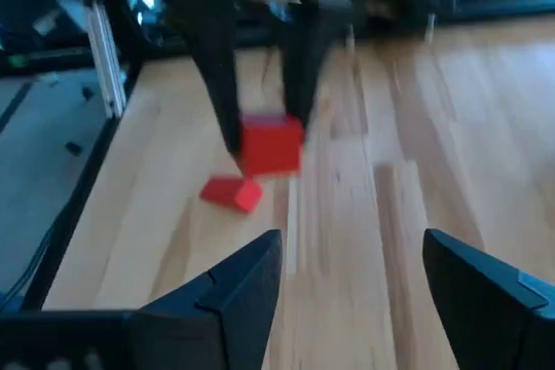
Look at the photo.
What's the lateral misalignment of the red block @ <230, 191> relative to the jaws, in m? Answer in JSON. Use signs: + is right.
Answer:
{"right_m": -0.103}
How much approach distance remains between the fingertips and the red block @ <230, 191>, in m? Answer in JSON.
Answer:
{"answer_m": 0.206}
